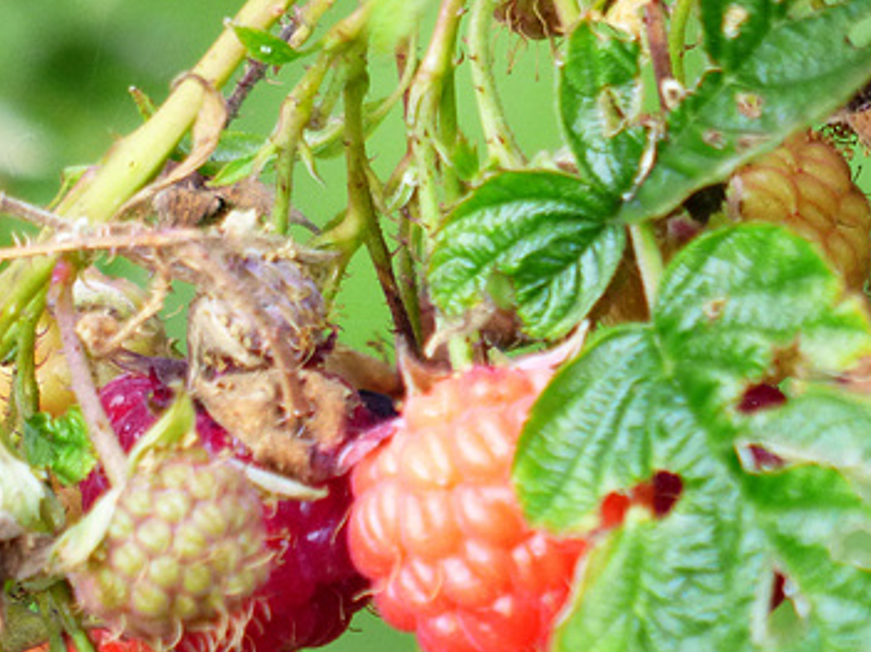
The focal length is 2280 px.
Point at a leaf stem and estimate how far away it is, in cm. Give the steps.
Location: (368, 204)
Edges: (356, 48), (403, 348)
Size in pixels = sqrt((403 - 356)^2 + (348 - 48)^2) = 304 px
Actual size: about 1.9 cm
Distance = focal length * actual size / size in pixels = 2280 * 1.9 / 304 = 14.2 cm
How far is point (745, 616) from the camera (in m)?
0.121
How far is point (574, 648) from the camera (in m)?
0.119
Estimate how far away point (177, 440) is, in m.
0.127
